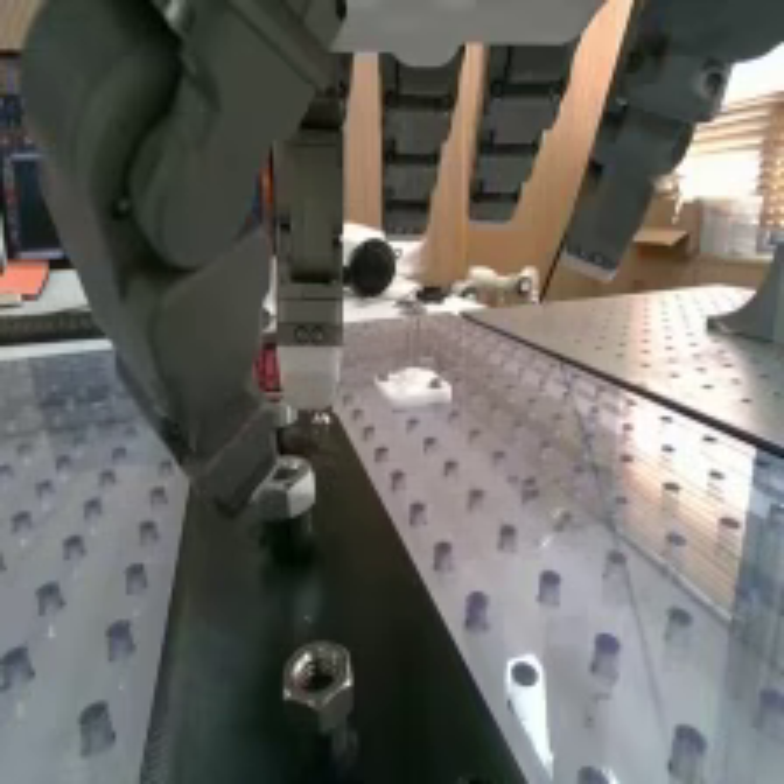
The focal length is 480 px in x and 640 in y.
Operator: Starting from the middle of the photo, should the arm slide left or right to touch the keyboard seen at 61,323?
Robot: left
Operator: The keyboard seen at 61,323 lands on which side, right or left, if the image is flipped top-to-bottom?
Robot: left
